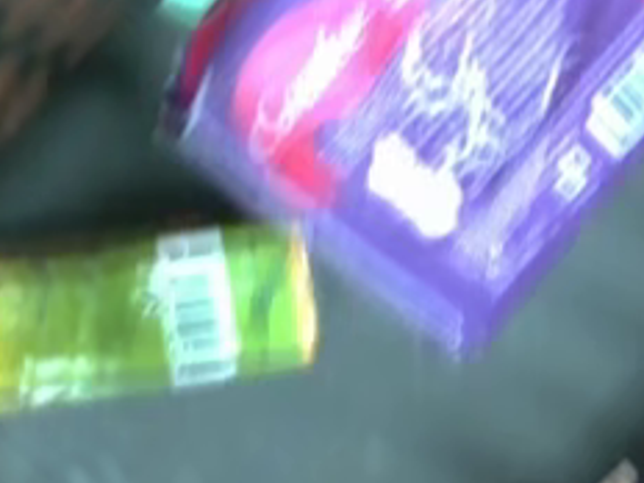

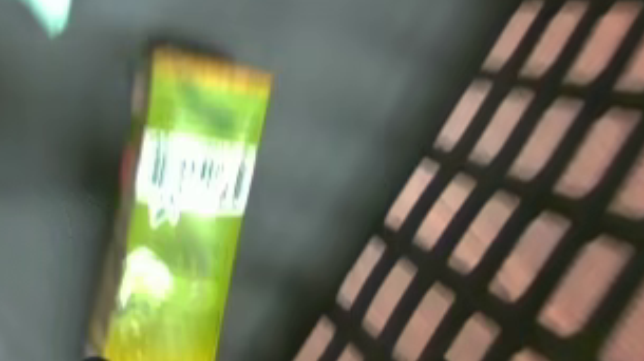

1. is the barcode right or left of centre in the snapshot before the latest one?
Left
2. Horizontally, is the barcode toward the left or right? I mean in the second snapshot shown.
Left
